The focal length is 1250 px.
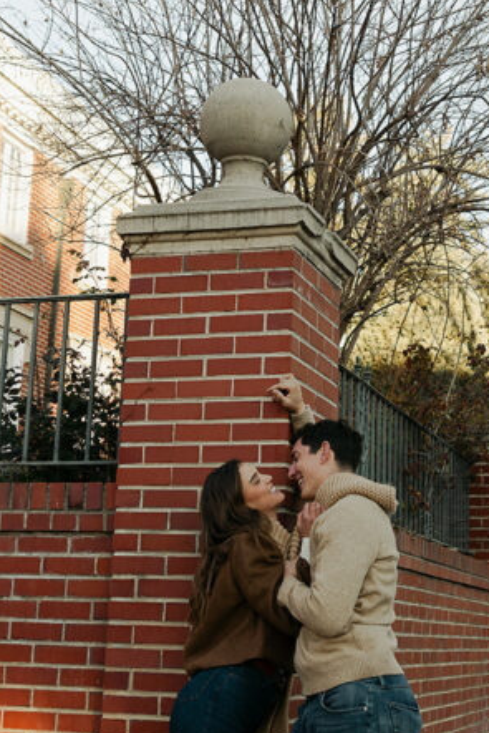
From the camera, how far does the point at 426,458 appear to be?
7.88 m

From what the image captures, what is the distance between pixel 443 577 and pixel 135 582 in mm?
3269

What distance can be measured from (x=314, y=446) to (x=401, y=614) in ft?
8.30

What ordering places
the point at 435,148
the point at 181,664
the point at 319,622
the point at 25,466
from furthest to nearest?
the point at 435,148 > the point at 25,466 > the point at 181,664 > the point at 319,622

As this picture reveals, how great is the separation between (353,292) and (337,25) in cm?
187

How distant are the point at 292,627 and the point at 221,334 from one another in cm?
118

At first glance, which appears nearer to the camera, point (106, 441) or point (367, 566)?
point (367, 566)

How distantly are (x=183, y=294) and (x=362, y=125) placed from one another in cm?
408

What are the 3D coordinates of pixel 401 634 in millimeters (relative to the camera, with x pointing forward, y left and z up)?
(6273, -791, -1336)

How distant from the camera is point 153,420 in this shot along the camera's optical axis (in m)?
4.79

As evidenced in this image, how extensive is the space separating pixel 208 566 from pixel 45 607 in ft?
3.63

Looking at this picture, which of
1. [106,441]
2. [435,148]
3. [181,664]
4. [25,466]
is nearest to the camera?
[181,664]

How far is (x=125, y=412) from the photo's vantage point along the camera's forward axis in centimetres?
484

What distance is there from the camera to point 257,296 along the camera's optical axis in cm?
469

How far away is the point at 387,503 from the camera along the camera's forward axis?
3.90 metres

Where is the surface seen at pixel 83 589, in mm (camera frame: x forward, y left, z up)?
(4928, 618, -860)

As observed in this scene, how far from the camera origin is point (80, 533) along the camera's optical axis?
16.3 ft

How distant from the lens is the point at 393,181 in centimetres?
934

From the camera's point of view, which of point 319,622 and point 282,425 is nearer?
point 319,622

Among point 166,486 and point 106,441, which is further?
point 106,441

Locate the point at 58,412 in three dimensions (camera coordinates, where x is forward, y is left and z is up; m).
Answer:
(5.20, 0.76, -0.18)

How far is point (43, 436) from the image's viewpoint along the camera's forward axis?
6.89 m

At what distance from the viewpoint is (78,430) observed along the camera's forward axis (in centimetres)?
685
